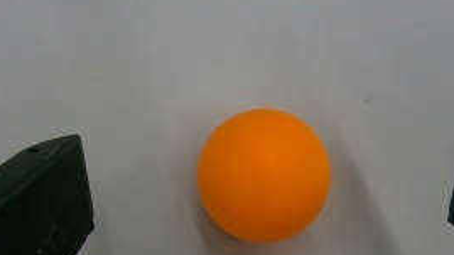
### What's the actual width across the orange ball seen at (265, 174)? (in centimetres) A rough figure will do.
I'd say 4 centimetres.

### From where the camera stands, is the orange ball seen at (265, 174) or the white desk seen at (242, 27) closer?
Pretty sure it's the orange ball.

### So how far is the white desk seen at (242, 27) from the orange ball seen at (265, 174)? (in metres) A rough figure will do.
I'd say 0.08 metres.

